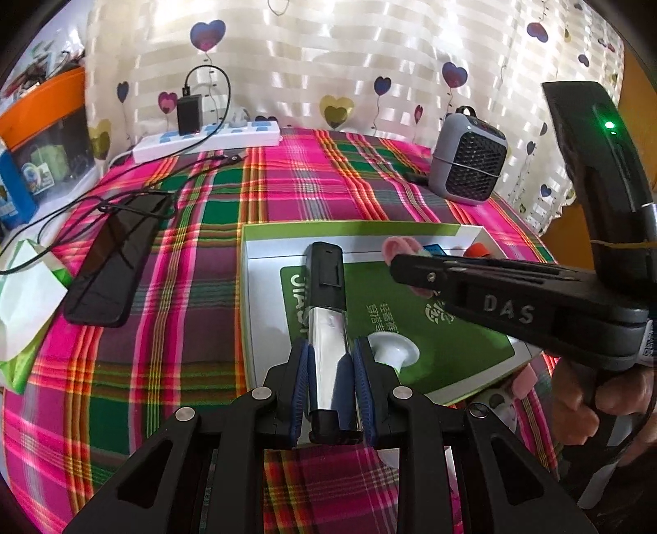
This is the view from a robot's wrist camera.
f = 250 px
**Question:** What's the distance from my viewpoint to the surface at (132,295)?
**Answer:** Around 152 mm.

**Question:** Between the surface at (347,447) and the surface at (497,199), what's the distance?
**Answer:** Around 500 mm.

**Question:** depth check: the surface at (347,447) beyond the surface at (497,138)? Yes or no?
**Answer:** No.

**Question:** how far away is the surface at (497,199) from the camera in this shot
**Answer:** Around 403 mm.

